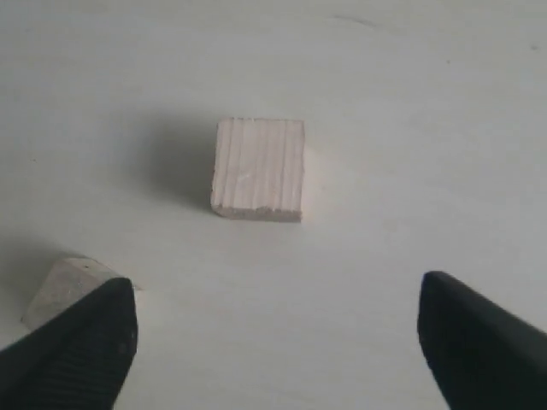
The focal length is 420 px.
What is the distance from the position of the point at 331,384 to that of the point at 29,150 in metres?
0.251

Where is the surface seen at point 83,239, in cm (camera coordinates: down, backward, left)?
(3.3, -27.8, 12.4)

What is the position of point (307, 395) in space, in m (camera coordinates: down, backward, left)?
(0.121, -0.248, -0.020)

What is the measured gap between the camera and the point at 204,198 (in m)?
0.278

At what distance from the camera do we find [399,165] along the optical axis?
27.2cm

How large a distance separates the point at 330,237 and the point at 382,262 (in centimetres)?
3.5

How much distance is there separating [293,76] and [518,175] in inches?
6.19

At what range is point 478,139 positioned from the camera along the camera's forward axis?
27.2 cm

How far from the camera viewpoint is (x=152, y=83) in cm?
29.9

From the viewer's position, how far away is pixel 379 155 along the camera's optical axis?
0.901ft

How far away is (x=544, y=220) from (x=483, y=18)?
14.1 cm

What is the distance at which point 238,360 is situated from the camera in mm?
255

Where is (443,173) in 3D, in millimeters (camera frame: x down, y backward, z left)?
(-10, -269, -109)

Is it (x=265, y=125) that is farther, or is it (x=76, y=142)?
(x=76, y=142)

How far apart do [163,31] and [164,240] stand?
15.2cm

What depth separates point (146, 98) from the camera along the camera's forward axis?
0.972 ft

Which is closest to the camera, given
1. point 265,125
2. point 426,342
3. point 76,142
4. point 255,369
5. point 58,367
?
point 58,367

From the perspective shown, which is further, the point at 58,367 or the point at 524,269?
the point at 524,269

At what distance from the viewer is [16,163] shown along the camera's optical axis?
0.961 feet

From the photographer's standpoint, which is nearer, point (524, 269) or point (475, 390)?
point (475, 390)

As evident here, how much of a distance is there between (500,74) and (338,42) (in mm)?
109

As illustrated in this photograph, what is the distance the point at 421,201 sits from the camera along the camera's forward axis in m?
0.266

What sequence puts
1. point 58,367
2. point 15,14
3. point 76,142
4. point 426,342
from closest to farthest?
point 58,367
point 426,342
point 76,142
point 15,14
